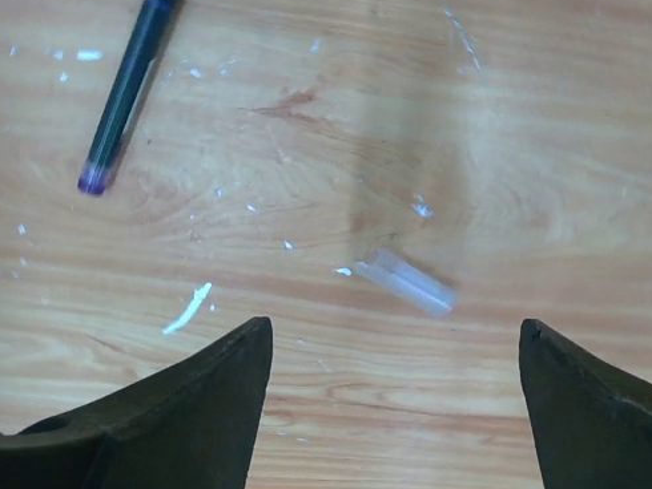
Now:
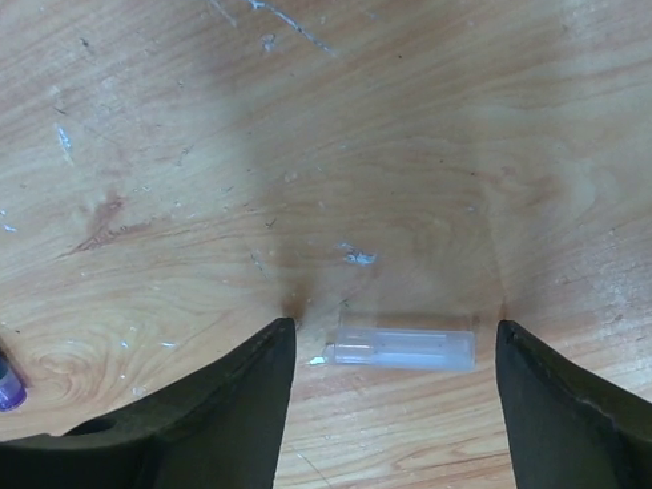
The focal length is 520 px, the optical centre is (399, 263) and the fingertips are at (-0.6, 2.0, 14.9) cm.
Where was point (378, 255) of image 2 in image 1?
[433, 213]
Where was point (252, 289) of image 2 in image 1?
[344, 196]
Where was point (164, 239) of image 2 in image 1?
[317, 135]
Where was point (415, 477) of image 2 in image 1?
[336, 410]
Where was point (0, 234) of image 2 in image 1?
[215, 73]
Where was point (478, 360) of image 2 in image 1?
[449, 319]
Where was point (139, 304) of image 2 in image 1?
[258, 168]
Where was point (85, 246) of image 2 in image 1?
[264, 111]
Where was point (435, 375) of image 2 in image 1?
[412, 318]
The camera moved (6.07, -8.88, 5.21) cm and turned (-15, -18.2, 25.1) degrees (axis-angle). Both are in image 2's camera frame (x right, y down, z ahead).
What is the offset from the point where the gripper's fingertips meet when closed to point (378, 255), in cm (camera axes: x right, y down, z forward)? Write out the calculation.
Match in image 1: (433, 213)
Lens distortion: small
With the camera's turn undone = (433, 213) rotated by (15, 18.2, -25.1) degrees = (551, 13)
Parallax in y = 13 − 255 = -242 px
Pixels from centre = 13 − 263 = -250 px
Depth = (focal length × move down − pixels from centre × move ahead) ÷ parallax = (520 × (-8.88) − (-250) × 5.21) ÷ (-242) = (-4617.6 − (-1302.5)) ÷ (-242) = -3315.1 ÷ (-242) = 13.7 cm
Right of the camera = (x − centre x) × depth ÷ focal length = (378 − 399) × 13.7 ÷ 520 = -0.6 cm
Down from the camera = (y − centre y) × depth ÷ focal length = (255 − 263) × 13.7 ÷ 520 = -0.2 cm
From the fingertips = (right, down, depth) − fingertips = (-0.6, -0.2, 13.7) − (-0.6, 2.0, 14.9) = (0.0, -2.2, -1.2) cm
Between the fingers? no
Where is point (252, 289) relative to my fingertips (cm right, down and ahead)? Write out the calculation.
Match in image 1: (344, 196)
Lens distortion: small
With the camera's turn undone = (344, 196) rotated by (15, 18.2, -25.1) degrees = (452, 47)
Parallax in y = 47 − 289 = -242 px
Pixels from centre = 47 − 263 = -216 px
Depth = (focal length × move down − pixels from centre × move ahead) ÷ parallax = (520 × (-8.88) − (-216) × 5.21) ÷ (-242) = (-4617.6 − (-1125.36)) ÷ (-242) = -3492.24 ÷ (-242) = 14.4 cm
Right of the camera = (x − centre x) × depth ÷ focal length = (252 − 399) × 14.4 ÷ 520 = -4.1 cm
Down from the camera = (y − centre y) × depth ÷ focal length = (289 − 263) × 14.4 ÷ 520 = 0.7 cm
From the fingertips = (right, down, depth) − fingertips = (-4.1, 0.7, 14.4) − (-0.6, 2.0, 14.9) = (-3.5, -1.3, -0.5) cm
Between the fingers? maybe
